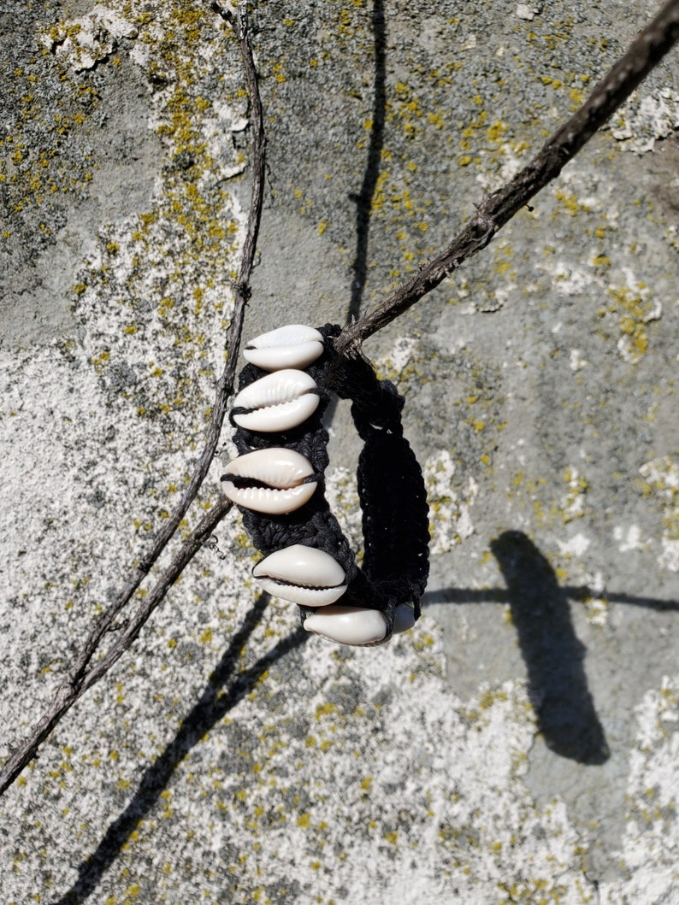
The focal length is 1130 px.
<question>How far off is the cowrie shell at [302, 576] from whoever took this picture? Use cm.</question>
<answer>22.9 cm.</answer>
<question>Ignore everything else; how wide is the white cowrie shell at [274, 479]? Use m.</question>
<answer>0.013 m.</answer>
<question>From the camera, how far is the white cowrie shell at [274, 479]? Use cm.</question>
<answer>22.9 cm.</answer>
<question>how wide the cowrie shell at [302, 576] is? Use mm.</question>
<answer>12 mm.</answer>
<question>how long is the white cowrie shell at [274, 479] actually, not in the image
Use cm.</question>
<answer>1.9 cm.</answer>
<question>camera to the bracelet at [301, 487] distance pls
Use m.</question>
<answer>0.228 m.</answer>
